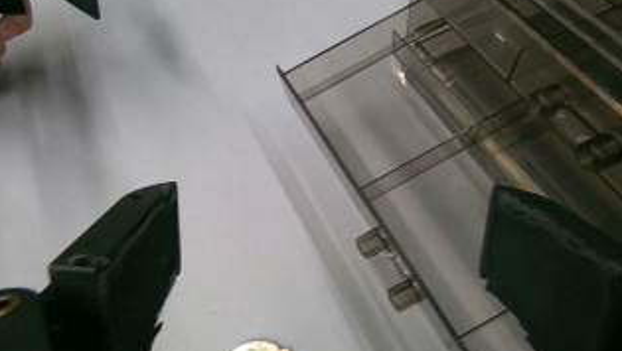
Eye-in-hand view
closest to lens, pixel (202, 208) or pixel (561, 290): Pixel (561, 290)
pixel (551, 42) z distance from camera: 16.5 centimetres
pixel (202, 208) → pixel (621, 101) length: 20.1 centimetres
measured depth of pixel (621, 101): 14.9 centimetres
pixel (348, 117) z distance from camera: 27.1 centimetres
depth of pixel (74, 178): 27.0 centimetres
